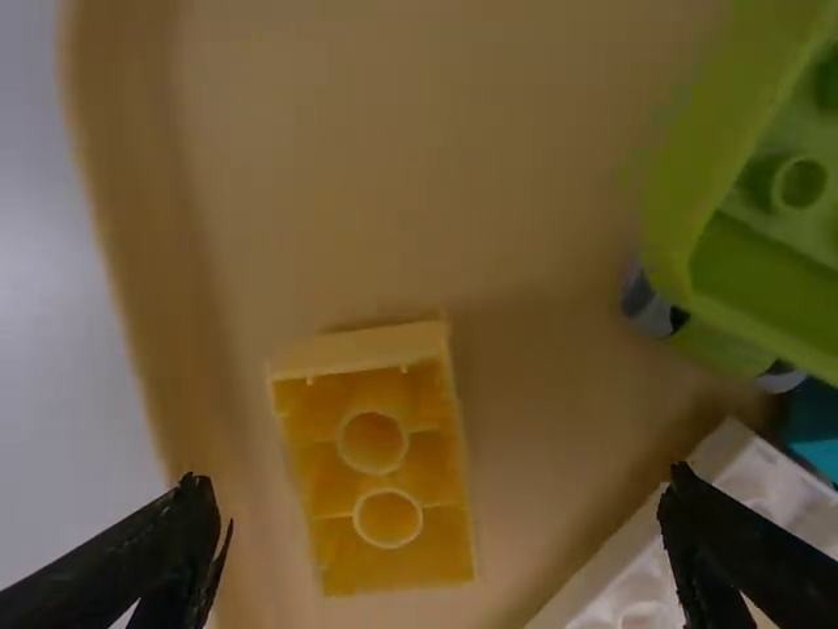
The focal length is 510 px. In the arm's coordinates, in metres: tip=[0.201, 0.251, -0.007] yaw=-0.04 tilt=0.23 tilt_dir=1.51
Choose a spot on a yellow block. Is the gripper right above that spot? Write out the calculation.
Yellow block: pixel (373, 452)
Spot straight below the gripper: (432, 487)
Error right in the picture ≈ -0.011 m
Error up in the picture ≈ 0.008 m
Picture right, in the arm's axes = (cos(yaw), sin(yaw)) = (cos(-0.04), sin(-0.04)) = (0.999, -0.040)
Picture up, in the arm's axes = (-sin(yaw), cos(yaw)) = (0.040, 0.999)
Move = error right * picture right + error up * picture up = -0.011 * (0.999, -0.040) + 0.008 * (0.040, 0.999) = (-0.011, 0.008) m
New position = tip + move = (0.201, 0.251) + (-0.011, 0.008) = (0.190, 0.259) m
Distance to move = sqrt((-0.011)^2 + 0.008^2) = 0.014 m
Lined up (within 0.02 m)? 0.014 < 0.02, so yes
